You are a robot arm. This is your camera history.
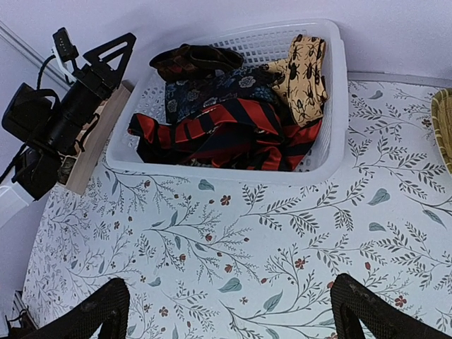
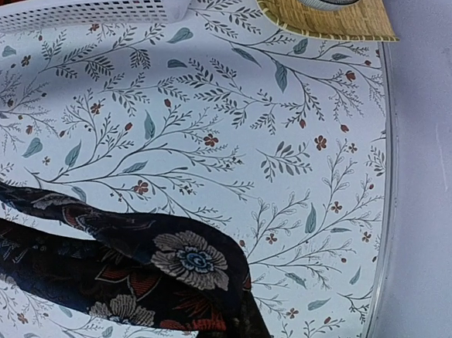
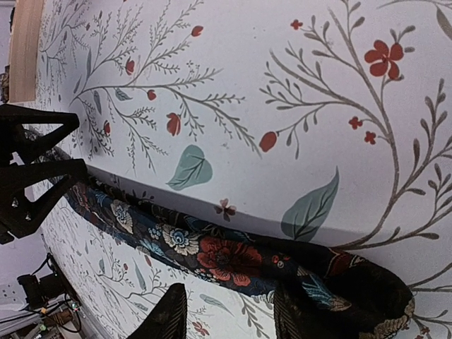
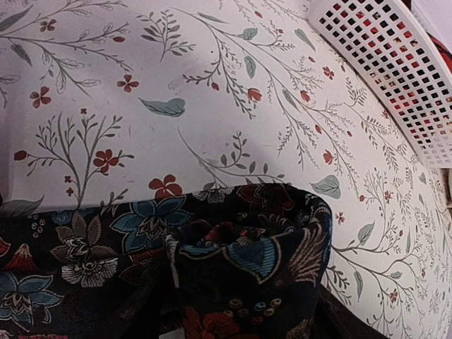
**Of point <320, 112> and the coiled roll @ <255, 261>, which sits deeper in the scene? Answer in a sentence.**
Point <320, 112> is farther.

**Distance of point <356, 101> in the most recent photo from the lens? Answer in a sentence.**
The camera is 9.0 inches from point <356, 101> in the most recent photo.

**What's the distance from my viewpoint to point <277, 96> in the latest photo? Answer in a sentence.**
It's about 7.0 inches away.

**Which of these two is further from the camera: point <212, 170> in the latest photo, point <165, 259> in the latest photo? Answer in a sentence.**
Point <212, 170> in the latest photo is the farther one.

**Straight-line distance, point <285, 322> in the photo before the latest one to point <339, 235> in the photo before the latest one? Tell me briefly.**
Estimated: 1.5 inches.

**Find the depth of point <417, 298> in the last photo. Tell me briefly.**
Depth: 8.0 inches.

